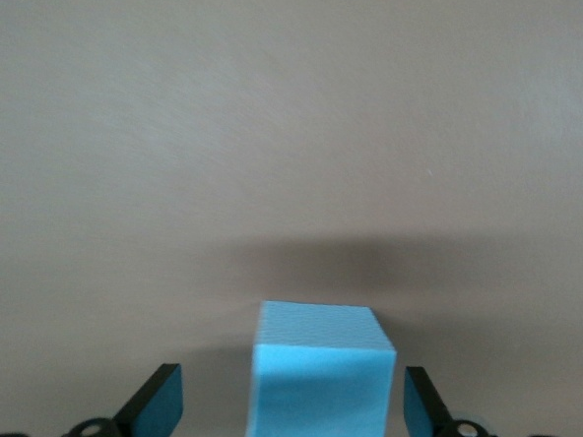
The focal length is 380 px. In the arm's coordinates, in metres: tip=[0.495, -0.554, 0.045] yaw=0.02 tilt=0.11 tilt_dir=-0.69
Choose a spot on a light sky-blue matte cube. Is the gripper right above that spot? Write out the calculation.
Light sky-blue matte cube: at (317, 384)
Going straight down, the gripper lands at: (294, 373)
Gap right in the image ≈ 0.009 m
Gap up in the image ≈ 0.002 m
Image right, in the arm's axes = (cos(yaw), sin(yaw)) = (cos(0.02), sin(0.02)) = (1.000, 0.020)
Image up, in the arm's axes = (-sin(yaw), cos(yaw)) = (-0.020, 1.000)
Move = gap right × image right + gap up × image up = 0.009 × (1.000, 0.020) + 0.002 × (-0.020, 1.000) = (0.009, 0.002) m
New position = tip + move = (0.495, -0.554) + (0.009, 0.002) = (0.504, -0.552) m
Distance to move = √(0.009² + 0.002²) = 0.009 m
Lined up (within 0.02 m)? 0.009 < 0.02, so yes
